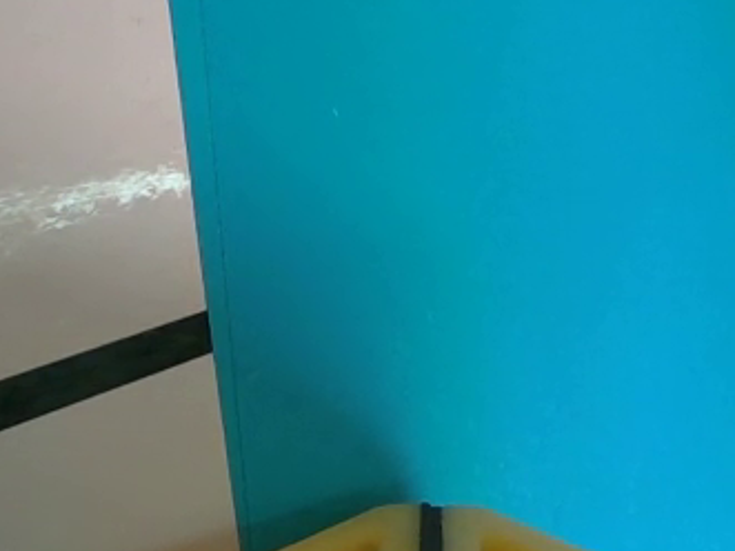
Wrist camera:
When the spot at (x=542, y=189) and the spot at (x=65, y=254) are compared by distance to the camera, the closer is the spot at (x=65, y=254).
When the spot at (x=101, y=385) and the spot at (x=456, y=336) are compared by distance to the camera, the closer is the spot at (x=101, y=385).
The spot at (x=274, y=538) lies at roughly 0.09 metres from the camera.
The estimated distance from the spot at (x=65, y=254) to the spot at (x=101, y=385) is 0.01 metres.
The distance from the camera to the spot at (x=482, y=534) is 0.08 metres.
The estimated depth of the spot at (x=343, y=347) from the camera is 0.09 metres.
